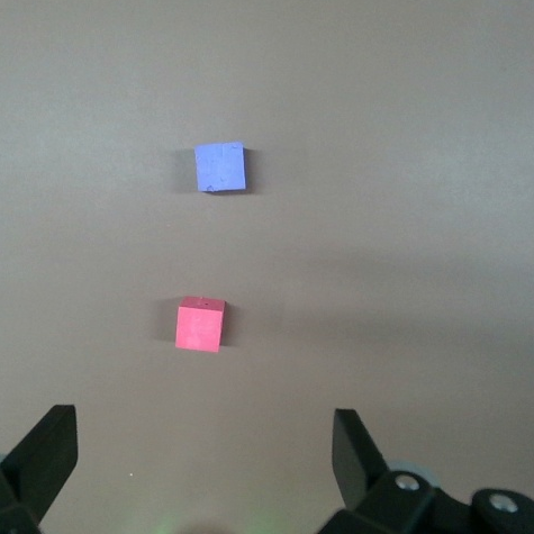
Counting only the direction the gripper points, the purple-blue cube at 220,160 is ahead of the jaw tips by 40 cm.
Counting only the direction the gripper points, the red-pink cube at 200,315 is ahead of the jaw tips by 42 cm.
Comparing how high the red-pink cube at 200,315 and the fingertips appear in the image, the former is higher.
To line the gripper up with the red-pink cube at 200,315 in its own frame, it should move 3 cm to the left and 4 cm down.
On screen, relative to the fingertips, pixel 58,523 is lower.
